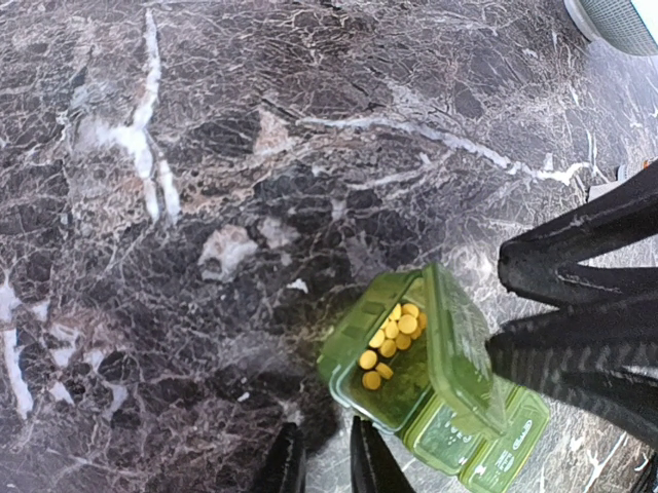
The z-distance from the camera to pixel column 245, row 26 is 10cm.
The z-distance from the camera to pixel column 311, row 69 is 11cm.
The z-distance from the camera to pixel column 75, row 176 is 8cm.
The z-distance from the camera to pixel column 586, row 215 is 7cm.
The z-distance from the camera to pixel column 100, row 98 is 8cm.
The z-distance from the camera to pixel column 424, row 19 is 13cm.
